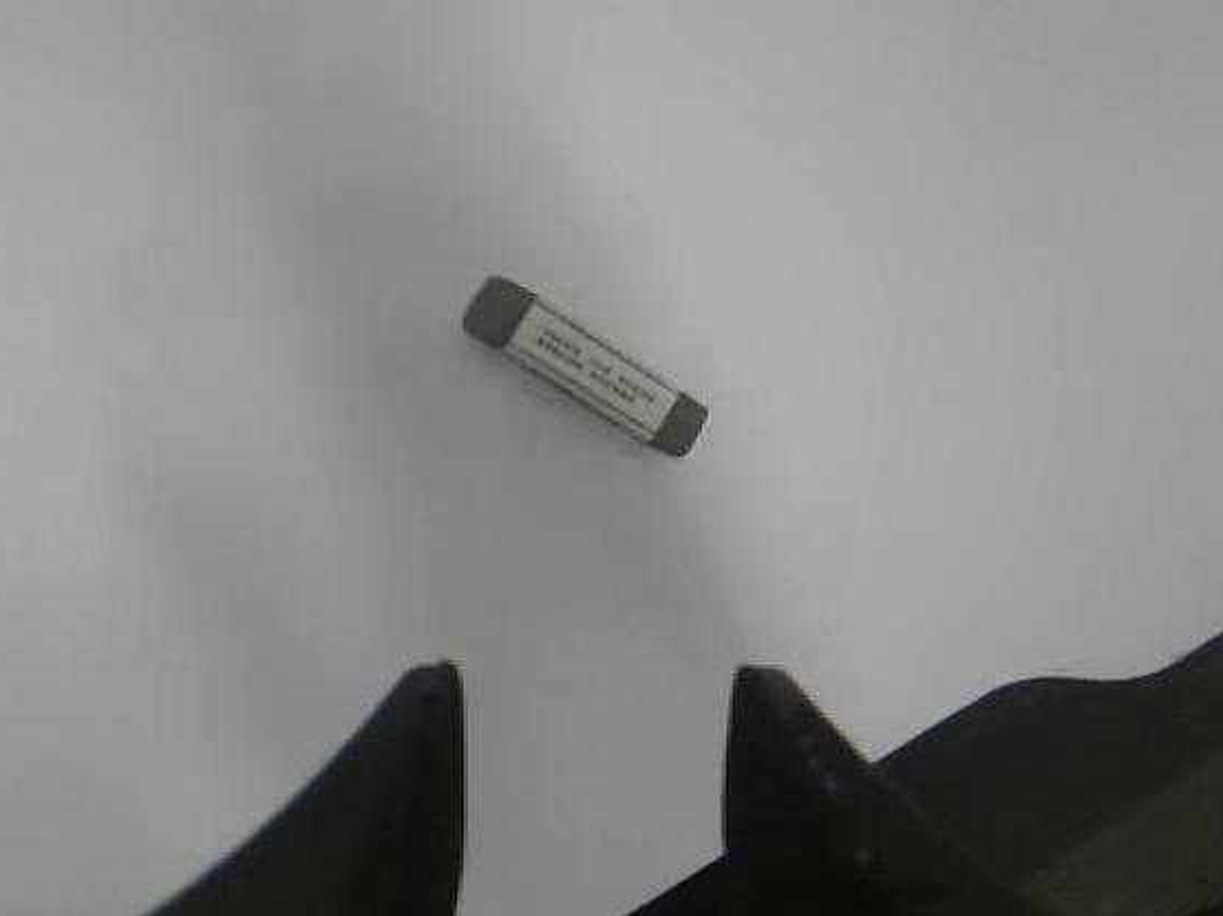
What's the camera's distance to the eraser?
Answer: 0.26 m
Measure longest side of the eraser.
Answer: 0.07 m
